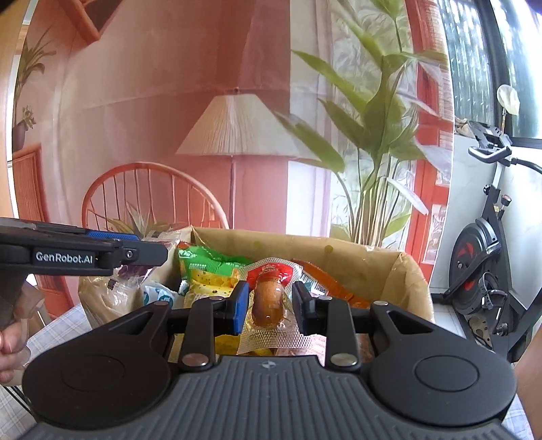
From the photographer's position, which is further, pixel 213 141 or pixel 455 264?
pixel 455 264

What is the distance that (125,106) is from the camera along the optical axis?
17.01 inches

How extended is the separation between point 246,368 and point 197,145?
468mm

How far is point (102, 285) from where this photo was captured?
0.566 ft

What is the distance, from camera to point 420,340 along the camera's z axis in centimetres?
5.7

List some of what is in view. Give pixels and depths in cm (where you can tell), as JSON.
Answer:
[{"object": "exercise bike", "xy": [491, 270]}, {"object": "green bag", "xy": [210, 267], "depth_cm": 29.4}, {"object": "box", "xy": [406, 270], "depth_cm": 22.5}]

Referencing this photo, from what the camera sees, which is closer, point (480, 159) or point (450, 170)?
point (450, 170)

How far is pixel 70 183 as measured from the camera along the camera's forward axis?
0.48m

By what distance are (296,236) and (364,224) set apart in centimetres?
25.2

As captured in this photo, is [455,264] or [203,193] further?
[455,264]

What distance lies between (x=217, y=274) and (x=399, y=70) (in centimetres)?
51.3

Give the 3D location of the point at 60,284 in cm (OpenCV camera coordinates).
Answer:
(-63.3, 18.4, 56.1)

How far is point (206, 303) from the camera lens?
89mm

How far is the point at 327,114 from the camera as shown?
1.452 ft

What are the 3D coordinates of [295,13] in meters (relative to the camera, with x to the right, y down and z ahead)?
(0.054, -0.423, 0.373)

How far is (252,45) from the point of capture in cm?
39.8

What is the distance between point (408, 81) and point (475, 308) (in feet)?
3.48

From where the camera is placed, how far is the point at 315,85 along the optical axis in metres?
0.42
